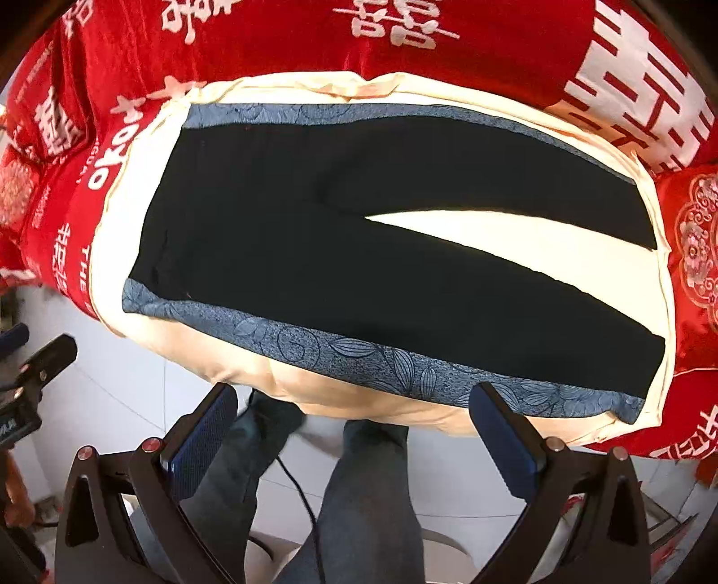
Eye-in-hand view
the surface at (373, 297) camera distance:
11.5 inches.
the surface at (507, 424) depth (from camera):
3.2 inches.
distance camera to the surface at (467, 278):
11.1 inches.
straight-line distance the surface at (164, 247) to the surface at (467, 278):
15.5 inches.
distance camera to the surface at (518, 255):
11.2 inches.
the surface at (272, 391) observed depth:
13.3 inches.
measured depth of the surface at (164, 247):
12.3 inches.
